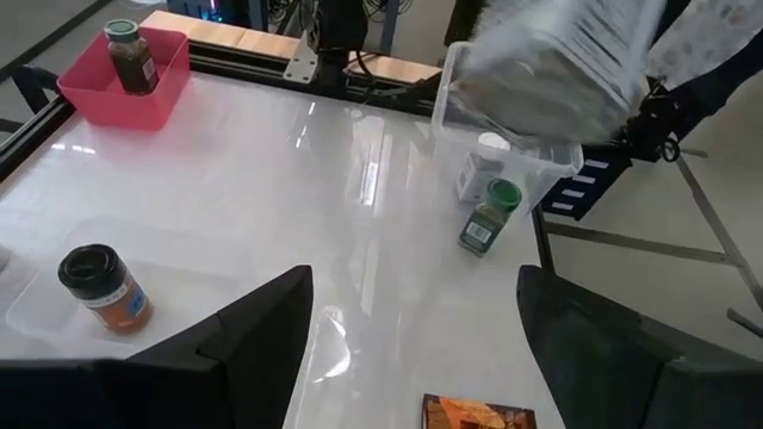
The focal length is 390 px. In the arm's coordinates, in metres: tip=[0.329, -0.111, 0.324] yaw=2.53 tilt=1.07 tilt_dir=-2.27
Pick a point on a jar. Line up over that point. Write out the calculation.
Jar: at (93, 274)
Where the gripper would land: below the image
Offset right in the image ≈ -0.227 m
Offset up in the image ≈ 0.118 m
Image right, in the arm's axes = (cos(yaw), sin(yaw)) = (cos(2.53), sin(2.53)) = (-0.819, 0.574)
Image up, in the arm's axes = (-sin(yaw), cos(yaw)) = (-0.574, -0.819)
Move = offset right · image right + offset up · image up = -0.227 · (-0.819, 0.574) + 0.118 · (-0.574, -0.819) = (0.118, -0.227) m
Goal = tip + move = (0.329, -0.111) + (0.118, -0.227) = (0.447, -0.338) m
Length of the move = √(0.118² + (-0.227)²) = 0.256 m
Lined up to begin with (within 0.02 m)? 0.256 ≥ 0.02, so no
